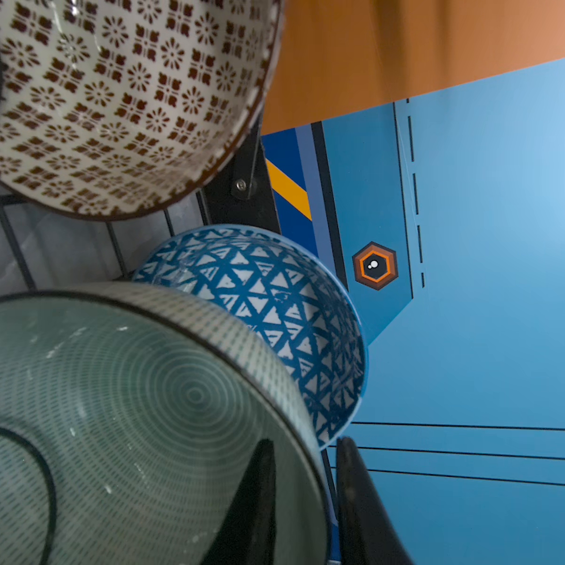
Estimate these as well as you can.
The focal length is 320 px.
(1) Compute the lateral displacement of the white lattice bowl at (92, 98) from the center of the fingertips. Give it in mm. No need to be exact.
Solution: left: 85 mm
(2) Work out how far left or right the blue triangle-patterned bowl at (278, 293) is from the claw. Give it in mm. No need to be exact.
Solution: left: 18 mm
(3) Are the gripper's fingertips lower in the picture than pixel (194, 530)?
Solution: no
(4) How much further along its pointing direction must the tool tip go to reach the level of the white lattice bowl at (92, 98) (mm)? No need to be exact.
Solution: 80 mm
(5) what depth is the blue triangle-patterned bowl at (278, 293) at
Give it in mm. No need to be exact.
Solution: 186 mm
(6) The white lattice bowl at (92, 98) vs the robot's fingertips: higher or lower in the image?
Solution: higher
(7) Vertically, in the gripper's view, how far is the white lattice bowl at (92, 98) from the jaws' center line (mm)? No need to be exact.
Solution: up: 89 mm
